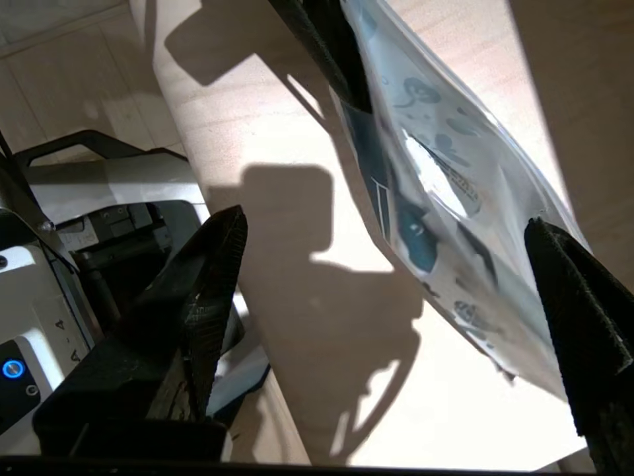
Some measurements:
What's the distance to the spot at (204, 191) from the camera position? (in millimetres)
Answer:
261
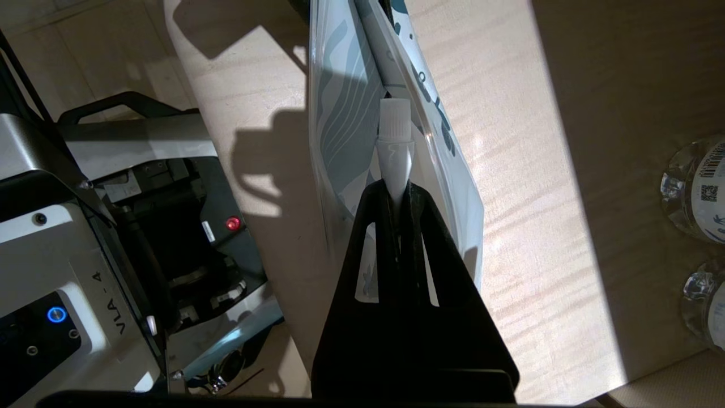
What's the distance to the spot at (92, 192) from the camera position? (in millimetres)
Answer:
375
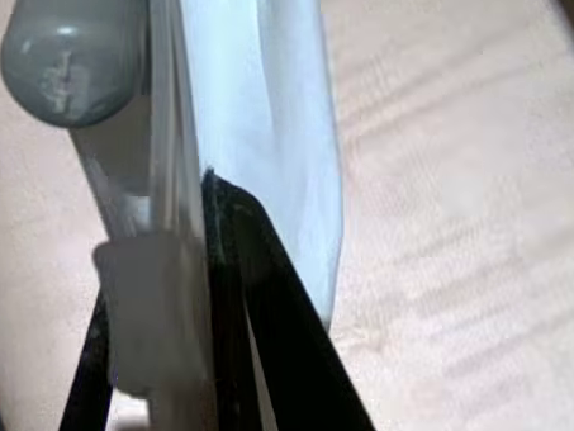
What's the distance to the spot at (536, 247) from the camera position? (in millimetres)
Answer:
258
